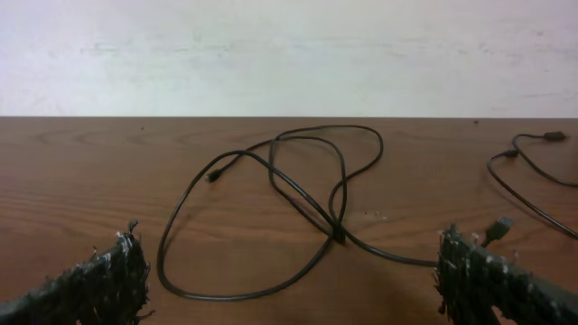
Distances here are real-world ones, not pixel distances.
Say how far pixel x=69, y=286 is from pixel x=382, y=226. 313 millimetres
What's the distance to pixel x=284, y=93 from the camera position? 594 millimetres
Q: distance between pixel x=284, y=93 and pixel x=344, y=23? 169 millimetres
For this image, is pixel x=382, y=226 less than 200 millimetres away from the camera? no
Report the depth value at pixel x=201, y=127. 581 millimetres
